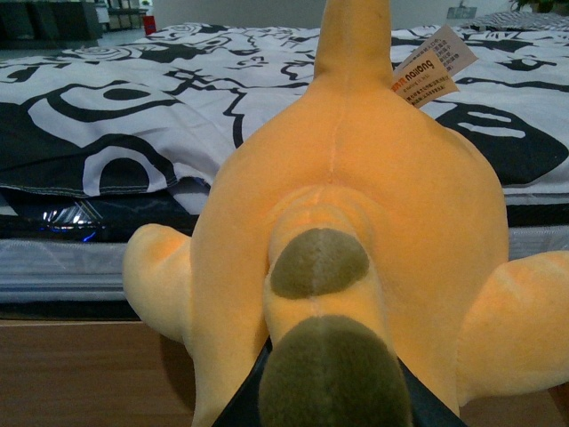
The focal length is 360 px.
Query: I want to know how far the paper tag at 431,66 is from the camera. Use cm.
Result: ~14.8 cm.
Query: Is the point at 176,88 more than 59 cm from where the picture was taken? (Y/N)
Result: N.
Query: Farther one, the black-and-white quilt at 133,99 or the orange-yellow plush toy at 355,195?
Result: The black-and-white quilt.
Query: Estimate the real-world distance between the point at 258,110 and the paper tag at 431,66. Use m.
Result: ~0.159 m.
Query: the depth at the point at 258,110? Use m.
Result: ~0.282 m.
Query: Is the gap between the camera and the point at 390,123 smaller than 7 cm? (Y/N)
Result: N.
